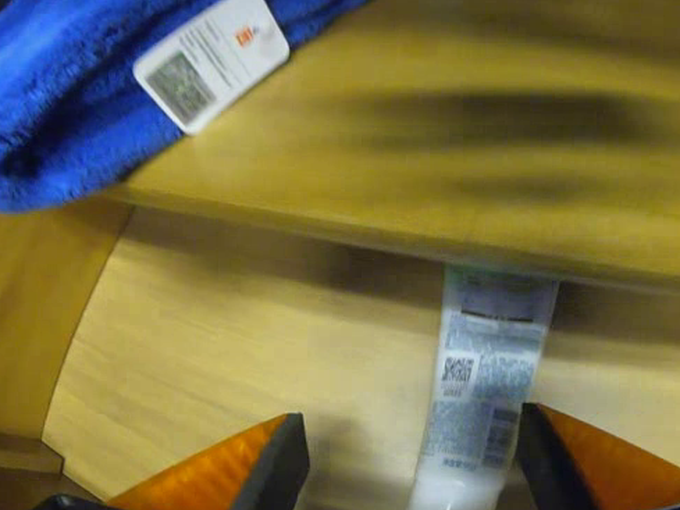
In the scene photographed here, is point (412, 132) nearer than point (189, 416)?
Yes

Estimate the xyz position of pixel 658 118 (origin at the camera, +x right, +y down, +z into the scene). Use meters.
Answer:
(0.097, -0.049, 0.109)

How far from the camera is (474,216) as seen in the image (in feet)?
0.35

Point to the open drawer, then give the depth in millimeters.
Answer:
(174, 350), 262 millimeters

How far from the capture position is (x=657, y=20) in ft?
0.46

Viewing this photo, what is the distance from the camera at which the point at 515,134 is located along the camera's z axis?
0.12 meters

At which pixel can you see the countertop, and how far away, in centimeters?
(619, 128), 11.1 centimeters

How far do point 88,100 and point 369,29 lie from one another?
0.11 meters

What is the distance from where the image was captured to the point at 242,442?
0.418 ft

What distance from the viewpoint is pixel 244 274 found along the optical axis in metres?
0.27

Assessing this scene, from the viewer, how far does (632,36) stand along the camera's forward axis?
135 millimetres

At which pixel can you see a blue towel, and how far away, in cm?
(132, 17), 10.4 cm

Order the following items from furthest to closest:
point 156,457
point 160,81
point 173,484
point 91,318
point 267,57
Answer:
1. point 91,318
2. point 156,457
3. point 267,57
4. point 160,81
5. point 173,484

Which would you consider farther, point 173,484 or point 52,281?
point 52,281

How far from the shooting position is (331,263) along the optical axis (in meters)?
0.26

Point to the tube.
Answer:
[476,406]

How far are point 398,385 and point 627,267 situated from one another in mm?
152

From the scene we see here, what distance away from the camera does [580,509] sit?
0.08 meters

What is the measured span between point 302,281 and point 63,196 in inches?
6.01

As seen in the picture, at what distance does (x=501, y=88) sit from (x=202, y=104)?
0.321 feet

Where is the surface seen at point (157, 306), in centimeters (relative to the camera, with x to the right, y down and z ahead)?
(-11.9, 3.8, 27.8)
